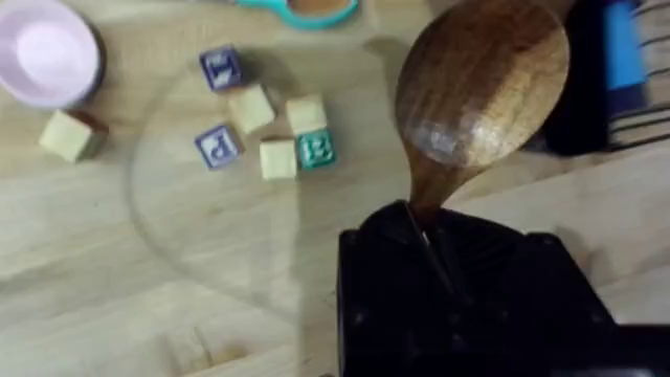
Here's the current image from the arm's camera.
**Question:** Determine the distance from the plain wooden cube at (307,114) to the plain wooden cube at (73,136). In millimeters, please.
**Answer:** The Euclidean distance from the plain wooden cube at (307,114) to the plain wooden cube at (73,136) measures 185 millimeters.

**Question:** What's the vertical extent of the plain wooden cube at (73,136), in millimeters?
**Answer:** As it sits, the plain wooden cube at (73,136) is 31 millimeters tall.

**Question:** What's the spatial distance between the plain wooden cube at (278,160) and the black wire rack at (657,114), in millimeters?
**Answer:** distance from the plain wooden cube at (278,160) to the black wire rack at (657,114) is roughly 407 millimeters

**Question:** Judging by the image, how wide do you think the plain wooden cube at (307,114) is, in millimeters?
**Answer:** The width of the plain wooden cube at (307,114) is 31 millimeters.

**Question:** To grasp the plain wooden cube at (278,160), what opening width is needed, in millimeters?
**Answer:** The width across the plain wooden cube at (278,160) works out to 29 millimeters.

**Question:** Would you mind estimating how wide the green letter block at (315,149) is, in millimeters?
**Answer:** The green letter block at (315,149) has a width of 29 millimeters.

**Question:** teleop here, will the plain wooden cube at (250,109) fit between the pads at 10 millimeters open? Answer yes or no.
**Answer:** no

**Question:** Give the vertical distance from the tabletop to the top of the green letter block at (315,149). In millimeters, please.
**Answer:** The top of the green letter block at (315,149) is 30 millimeters above the tabletop.

